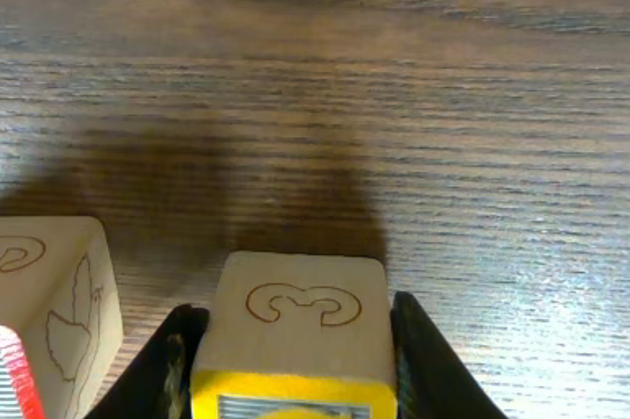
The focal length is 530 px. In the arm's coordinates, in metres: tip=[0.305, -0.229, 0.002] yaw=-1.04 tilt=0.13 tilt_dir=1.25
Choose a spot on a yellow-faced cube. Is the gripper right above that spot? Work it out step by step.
Yellow-faced cube: pixel (293, 362)
Where the gripper would land: (276, 332)
Error right in the picture ≈ 0.004 m
Error up in the picture ≈ 0.009 m (as if seen from straight overhead; perspective puts the point's pixel below the landing spot)
Picture right, in the arm's axes = (cos(yaw), sin(yaw)) = (cos(-1.04), sin(-1.04)) = (0.506, -0.862)
Picture up, in the arm's axes = (-sin(yaw), cos(yaw)) = (0.862, 0.506)
Move = error right × picture right + error up × picture up = 0.004 × (0.506, -0.862) + 0.009 × (0.862, 0.506) = (0.010, 0.001) m
New position = tip + move = (0.305, -0.229) + (0.010, 0.001) = (0.315, -0.228) m
Length of the move = √(0.010² + 0.001²) = 0.010 m
Lined up (within 0.02 m)? 0.010 < 0.02, so yes
